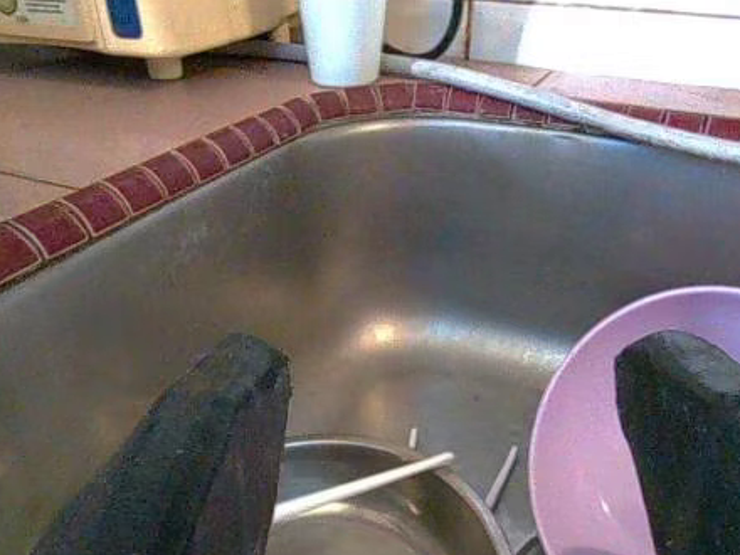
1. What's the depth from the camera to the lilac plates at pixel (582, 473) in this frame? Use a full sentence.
The lilac plates at pixel (582, 473) appear at a camera distance of 25.9 centimetres.
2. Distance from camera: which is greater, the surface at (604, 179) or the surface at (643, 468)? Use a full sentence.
Of the pair the surface at (604, 179) and the surface at (643, 468), the one farther out is the surface at (604, 179).
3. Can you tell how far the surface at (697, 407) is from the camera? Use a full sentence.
The surface at (697, 407) lies at roughly 7.5 centimetres from the camera.
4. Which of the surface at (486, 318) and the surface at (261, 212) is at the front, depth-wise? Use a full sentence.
Of the two, the surface at (486, 318) and the surface at (261, 212), the one nearest the camera is the surface at (261, 212).
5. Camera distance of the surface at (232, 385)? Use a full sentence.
From the lens, the surface at (232, 385) is about 7.9 centimetres away.
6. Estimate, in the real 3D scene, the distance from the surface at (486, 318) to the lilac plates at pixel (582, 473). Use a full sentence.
The real-world distance between the surface at (486, 318) and the lilac plates at pixel (582, 473) is approximately 13.7 centimetres.
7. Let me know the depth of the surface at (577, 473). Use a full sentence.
The picture puts the surface at (577, 473) at a depth of 26.0 centimetres.
